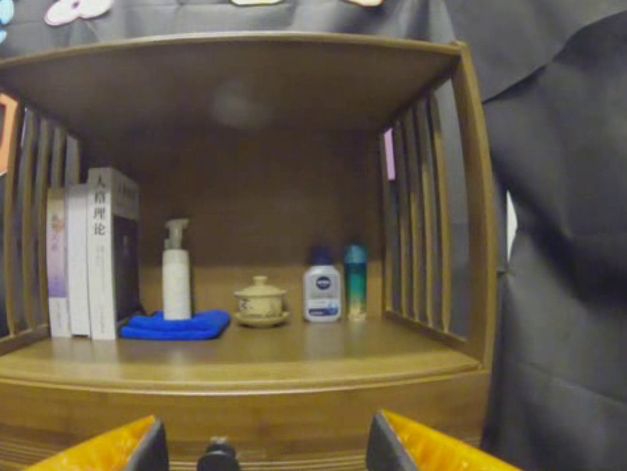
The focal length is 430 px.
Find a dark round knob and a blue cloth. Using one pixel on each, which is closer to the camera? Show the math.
Dark round knob: at (221, 469), depth ≈ 30.7 cm
Blue cloth: at (144, 327), depth ≈ 56.3 cm
Comparison: 30.7 < 56.3
Closer to the camera: dark round knob
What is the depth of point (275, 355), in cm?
47.7
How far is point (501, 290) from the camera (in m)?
1.003
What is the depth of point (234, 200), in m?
0.716
